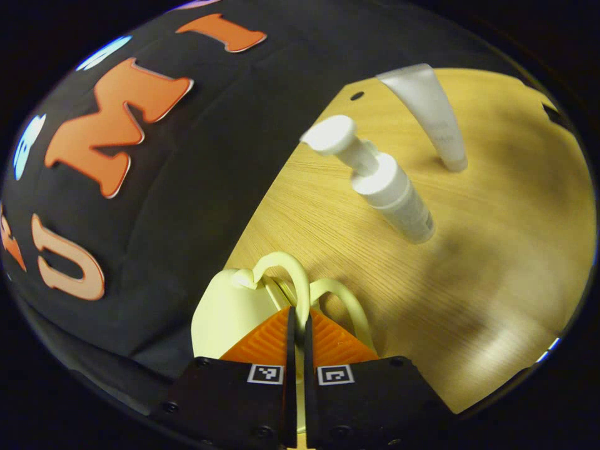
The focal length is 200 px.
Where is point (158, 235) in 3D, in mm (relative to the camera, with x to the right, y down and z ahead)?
(-370, 29, 429)

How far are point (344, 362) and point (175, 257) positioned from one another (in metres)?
0.554

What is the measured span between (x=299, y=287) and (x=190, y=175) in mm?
462

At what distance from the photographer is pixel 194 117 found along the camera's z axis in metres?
0.380

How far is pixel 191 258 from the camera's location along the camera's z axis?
0.511m

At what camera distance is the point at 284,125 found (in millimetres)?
514

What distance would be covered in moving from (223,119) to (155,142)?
18.8 cm

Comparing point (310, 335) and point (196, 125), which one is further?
point (196, 125)

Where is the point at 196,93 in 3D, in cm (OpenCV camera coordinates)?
(-25.3, -37.2, 34.1)

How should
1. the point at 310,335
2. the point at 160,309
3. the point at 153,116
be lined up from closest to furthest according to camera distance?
the point at 310,335 < the point at 153,116 < the point at 160,309

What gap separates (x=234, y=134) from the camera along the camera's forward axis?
1.515 feet

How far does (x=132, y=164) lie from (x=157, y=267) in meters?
0.327

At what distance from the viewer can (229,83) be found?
0.363m

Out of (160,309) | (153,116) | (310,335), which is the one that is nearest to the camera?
(310,335)

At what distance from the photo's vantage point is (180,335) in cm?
52.3

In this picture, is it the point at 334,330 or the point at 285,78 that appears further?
the point at 285,78

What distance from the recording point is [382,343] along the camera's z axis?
7.53 inches

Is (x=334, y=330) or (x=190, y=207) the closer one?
(x=334, y=330)

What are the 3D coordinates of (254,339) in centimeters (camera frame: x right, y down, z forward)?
(-2.5, 7.0, 8.9)

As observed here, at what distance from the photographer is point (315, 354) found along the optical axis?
78 mm

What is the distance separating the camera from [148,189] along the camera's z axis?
380 mm

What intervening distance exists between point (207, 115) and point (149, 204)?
0.957ft

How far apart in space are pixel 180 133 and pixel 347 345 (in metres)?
0.553
